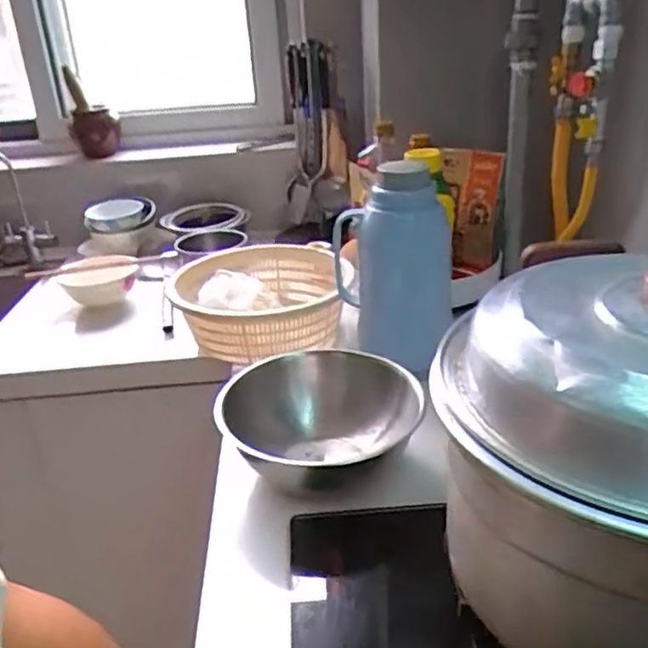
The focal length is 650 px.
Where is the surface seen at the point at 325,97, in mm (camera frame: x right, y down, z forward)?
(3, -488, 1404)

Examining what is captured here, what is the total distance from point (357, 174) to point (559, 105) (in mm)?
329

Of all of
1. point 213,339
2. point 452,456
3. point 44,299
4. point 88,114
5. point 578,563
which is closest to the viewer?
point 578,563

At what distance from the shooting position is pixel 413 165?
88.0cm

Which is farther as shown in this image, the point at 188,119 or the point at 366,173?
the point at 188,119

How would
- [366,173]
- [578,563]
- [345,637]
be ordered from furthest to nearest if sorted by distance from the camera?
[366,173]
[345,637]
[578,563]

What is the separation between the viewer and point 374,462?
638mm

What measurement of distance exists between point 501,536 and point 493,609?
0.073 meters

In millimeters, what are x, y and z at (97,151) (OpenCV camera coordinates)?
(-524, -398, 1508)

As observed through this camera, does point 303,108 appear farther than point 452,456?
Yes

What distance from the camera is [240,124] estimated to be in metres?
1.538

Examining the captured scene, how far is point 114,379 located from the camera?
1004 mm

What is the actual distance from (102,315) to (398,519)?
745mm

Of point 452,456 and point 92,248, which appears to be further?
point 92,248

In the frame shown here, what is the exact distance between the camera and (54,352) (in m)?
1.325

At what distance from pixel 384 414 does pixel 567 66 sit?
617 millimetres

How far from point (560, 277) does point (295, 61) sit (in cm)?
107.6

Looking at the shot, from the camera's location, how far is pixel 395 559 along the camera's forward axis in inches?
24.40

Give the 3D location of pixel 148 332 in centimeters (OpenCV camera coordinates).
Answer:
(-34.0, 1.7, 126.2)

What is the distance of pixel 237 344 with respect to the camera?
3.027 ft

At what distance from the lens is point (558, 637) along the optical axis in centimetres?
37.0

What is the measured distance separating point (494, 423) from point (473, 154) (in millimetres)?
842

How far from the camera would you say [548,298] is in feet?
1.407
